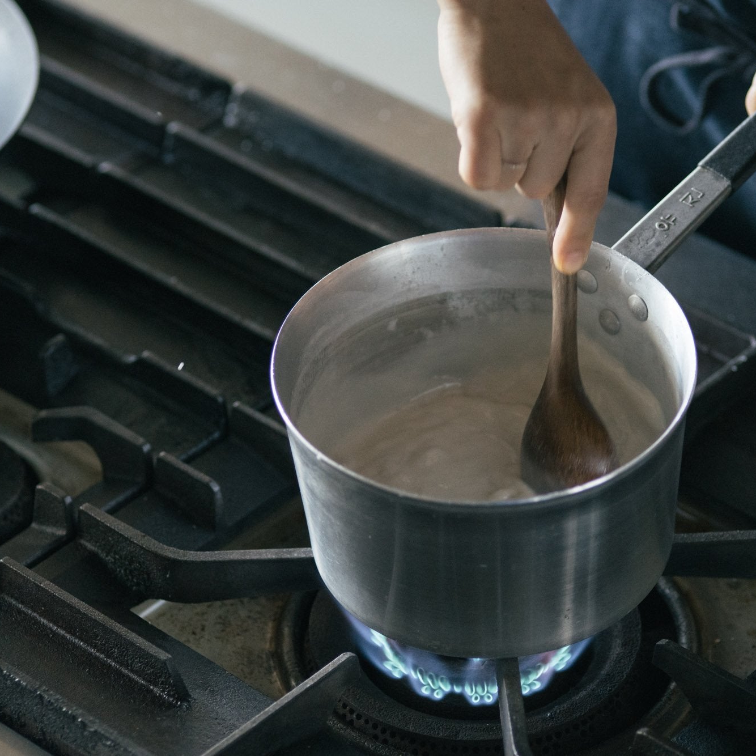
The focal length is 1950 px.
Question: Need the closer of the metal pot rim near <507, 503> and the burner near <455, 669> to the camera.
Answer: Going with the metal pot rim.

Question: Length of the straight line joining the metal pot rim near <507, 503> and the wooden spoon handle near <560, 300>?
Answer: approx 12.8 cm

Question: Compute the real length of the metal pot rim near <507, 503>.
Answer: Probably 15.8 cm.

